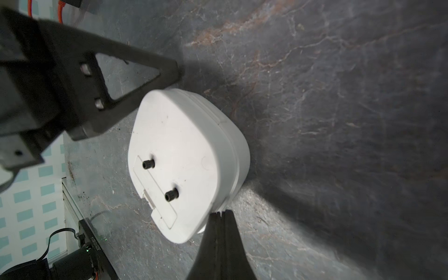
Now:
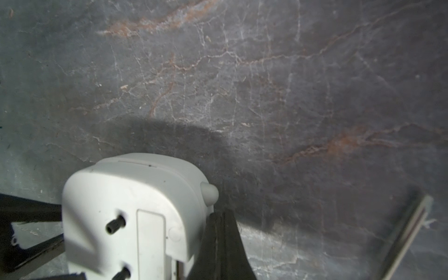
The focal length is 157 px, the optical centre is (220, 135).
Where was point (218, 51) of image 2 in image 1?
[314, 39]
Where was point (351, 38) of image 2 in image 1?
out of view
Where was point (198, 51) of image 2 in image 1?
[287, 44]
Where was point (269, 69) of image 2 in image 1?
[398, 48]
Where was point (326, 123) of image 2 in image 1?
out of view
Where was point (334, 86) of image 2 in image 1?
out of view
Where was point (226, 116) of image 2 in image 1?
[324, 115]
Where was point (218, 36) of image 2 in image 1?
[315, 21]
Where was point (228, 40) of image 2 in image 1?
[329, 22]
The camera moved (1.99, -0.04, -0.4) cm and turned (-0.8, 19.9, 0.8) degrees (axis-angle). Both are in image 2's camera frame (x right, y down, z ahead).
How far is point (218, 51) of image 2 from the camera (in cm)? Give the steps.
Match in image 1: (314, 39)
Lens distortion: small, but non-square pixels can throw off triangulation
Depth: about 10.0 cm
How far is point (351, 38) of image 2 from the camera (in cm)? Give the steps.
Match in image 1: out of view, so can't triangulate
Depth: about 8.2 cm
